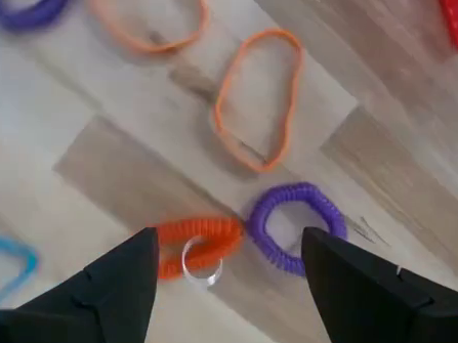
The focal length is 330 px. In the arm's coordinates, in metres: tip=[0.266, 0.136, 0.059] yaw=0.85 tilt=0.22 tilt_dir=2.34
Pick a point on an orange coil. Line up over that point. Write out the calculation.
Orange coil: at (198, 244)
Where the gripper would land: (223, 196)
Gap right in the picture ≈ -0.013 m
Gap up in the picture ≈ -0.025 m
Picture right, in the arm's axes = (cos(yaw), sin(yaw)) = (cos(0.85), sin(0.85)) = (0.660, 0.751)
Picture up, in the arm's axes = (-sin(yaw), cos(yaw)) = (-0.751, 0.660)
Move = gap right × picture right + gap up × picture up = -0.013 × (0.660, 0.751) + (-0.025) × (-0.751, 0.660) = (0.010, -0.026) m
New position = tip + move = (0.266, 0.136) + (0.010, -0.026) = (0.276, 0.110) m
Distance to move = √(0.010² + (-0.026)²) = 0.028 m
Lined up before the move (within 0.02 m)? 0.028 ≥ 0.02, so no
